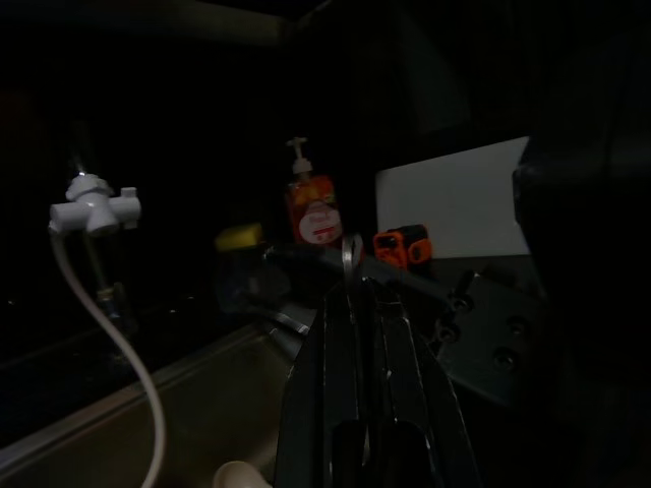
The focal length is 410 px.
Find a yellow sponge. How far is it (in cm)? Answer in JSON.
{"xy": [240, 236], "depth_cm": 70.6}
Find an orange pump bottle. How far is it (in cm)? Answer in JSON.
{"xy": [311, 207], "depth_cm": 71.7}
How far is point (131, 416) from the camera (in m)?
0.52
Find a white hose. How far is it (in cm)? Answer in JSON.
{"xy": [149, 385], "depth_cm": 53.5}
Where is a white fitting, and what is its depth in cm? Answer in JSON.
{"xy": [95, 207], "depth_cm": 42.1}
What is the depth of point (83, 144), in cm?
45.1
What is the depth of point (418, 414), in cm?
6.7
